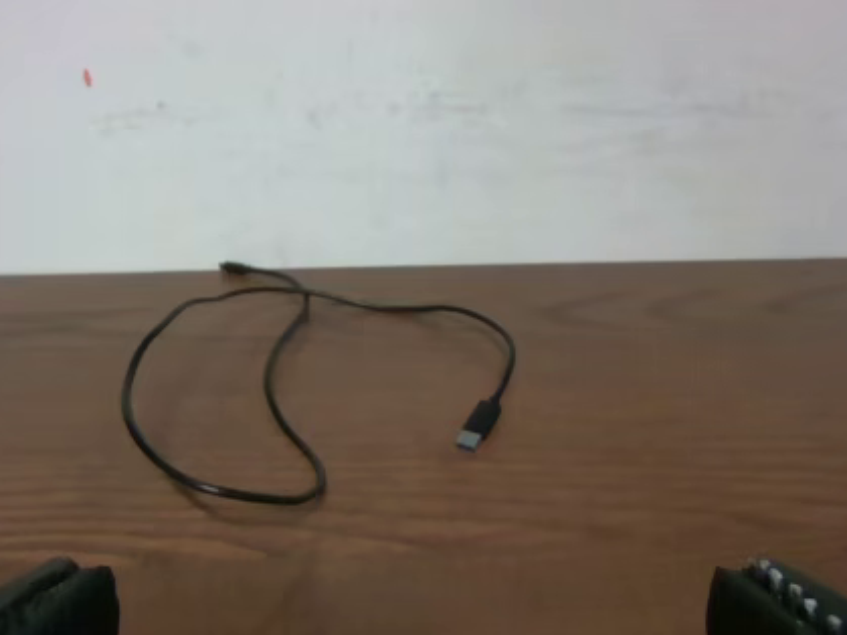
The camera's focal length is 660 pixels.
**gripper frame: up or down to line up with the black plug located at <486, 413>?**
down

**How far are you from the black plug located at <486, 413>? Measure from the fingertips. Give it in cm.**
31.7

